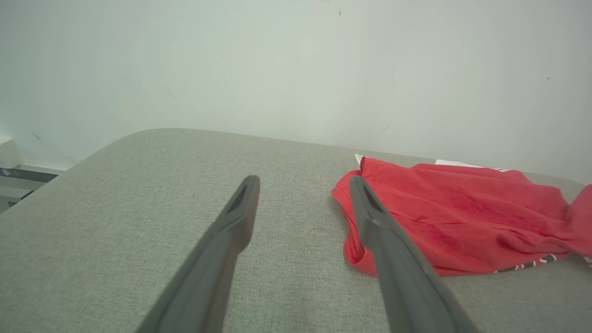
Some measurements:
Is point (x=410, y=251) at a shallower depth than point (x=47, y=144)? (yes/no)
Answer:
yes
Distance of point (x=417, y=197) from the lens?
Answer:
roughly 0.248 m
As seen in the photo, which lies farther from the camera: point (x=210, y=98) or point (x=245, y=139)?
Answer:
point (x=210, y=98)
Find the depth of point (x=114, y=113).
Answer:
roughly 0.599 m
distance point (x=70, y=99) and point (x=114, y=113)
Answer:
roughly 0.122 m
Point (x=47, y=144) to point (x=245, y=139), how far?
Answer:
roughly 0.702 m
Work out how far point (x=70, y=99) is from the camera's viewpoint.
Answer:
roughly 0.577 m
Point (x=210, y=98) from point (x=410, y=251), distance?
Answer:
roughly 0.614 m
